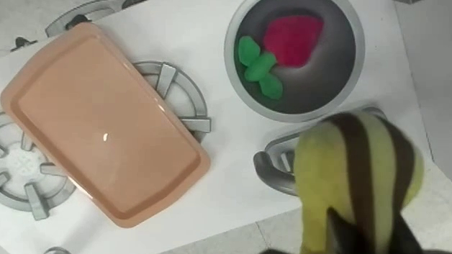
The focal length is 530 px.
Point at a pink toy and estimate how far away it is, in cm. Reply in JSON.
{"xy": [294, 38], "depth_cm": 63.3}
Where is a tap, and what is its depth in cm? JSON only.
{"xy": [276, 179], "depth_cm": 51.8}
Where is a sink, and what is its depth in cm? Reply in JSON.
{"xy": [330, 82], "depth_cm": 64.5}
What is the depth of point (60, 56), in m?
0.60
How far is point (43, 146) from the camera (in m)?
0.62
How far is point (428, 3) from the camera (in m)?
0.47
